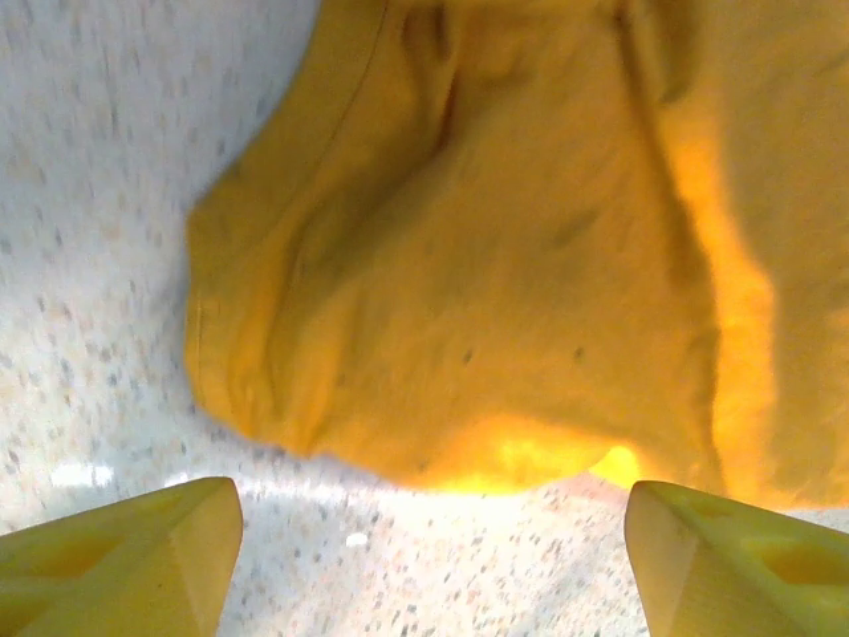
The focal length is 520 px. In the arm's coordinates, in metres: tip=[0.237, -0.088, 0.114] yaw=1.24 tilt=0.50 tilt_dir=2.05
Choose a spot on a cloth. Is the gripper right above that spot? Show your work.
Cloth: at (525, 244)
Where the gripper would land: (342, 393)
Gap right in the image ≈ 0.072 m
Gap up in the image ≈ 0.050 m
Image right, in the arm's axes = (cos(yaw), sin(yaw)) = (cos(1.24), sin(1.24)) = (0.325, 0.946)
Image up, in the arm's axes = (-sin(yaw), cos(yaw)) = (-0.946, 0.325)
Move = gap right * image right + gap up * image up = 0.072 * (0.325, 0.946) + 0.050 * (-0.946, 0.325) = (-0.024, 0.084) m
Target = tip + move = (0.237, -0.088) + (-0.024, 0.084) = (0.213, -0.004) m
Distance to move = sqrt((-0.024)^2 + 0.084^2) = 0.087 m
Lined up (within 0.02 m)? 0.087 >= 0.02, so no
